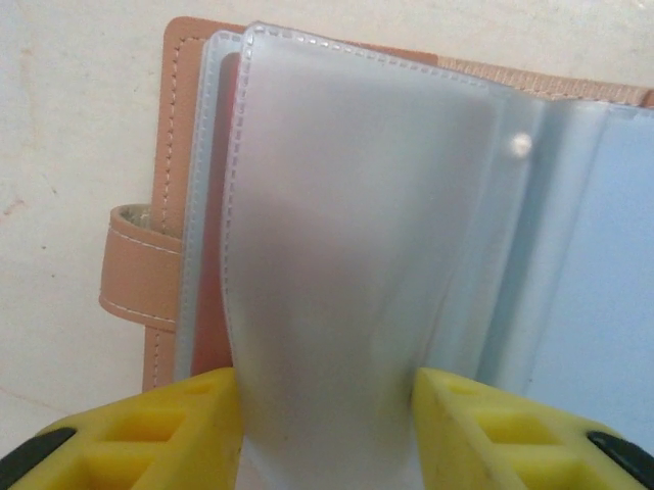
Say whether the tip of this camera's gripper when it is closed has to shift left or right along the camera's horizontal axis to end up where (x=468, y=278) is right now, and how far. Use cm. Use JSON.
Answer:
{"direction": "right", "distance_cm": 3.1}

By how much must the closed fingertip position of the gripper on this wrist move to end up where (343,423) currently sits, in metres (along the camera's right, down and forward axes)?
(0.003, 0.008, -0.001)

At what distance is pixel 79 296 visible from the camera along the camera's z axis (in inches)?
4.08

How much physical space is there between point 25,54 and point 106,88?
2.0 cm

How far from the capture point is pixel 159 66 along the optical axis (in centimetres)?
9.1

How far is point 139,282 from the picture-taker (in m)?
0.10

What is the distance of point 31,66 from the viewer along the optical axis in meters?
0.09

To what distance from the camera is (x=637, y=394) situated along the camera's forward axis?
0.322 ft

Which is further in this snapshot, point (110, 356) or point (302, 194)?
point (110, 356)

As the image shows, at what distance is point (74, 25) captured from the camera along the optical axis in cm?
9.0

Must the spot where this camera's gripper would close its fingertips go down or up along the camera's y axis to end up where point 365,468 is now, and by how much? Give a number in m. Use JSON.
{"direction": "down", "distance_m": 0.021}

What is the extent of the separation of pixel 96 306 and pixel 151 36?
0.07 m

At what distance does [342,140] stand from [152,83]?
0.161 ft

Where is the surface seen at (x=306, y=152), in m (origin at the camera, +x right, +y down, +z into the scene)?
(-0.004, -0.017, 0.076)

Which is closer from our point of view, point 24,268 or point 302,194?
point 302,194

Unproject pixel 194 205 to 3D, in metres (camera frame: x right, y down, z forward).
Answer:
(-0.027, -0.008, 0.085)

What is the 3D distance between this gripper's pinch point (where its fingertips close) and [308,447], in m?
0.01

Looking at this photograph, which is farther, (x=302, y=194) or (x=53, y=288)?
(x=53, y=288)

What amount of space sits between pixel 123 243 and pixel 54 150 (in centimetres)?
2.9

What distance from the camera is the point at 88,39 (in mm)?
91

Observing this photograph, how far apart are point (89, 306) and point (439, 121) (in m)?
0.10

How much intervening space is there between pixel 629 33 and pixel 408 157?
2.20 inches

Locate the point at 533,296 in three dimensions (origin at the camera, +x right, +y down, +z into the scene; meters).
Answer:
(0.048, 0.012, 0.092)

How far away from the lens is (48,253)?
0.334 feet

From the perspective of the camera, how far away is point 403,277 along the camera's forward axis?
8.5 centimetres
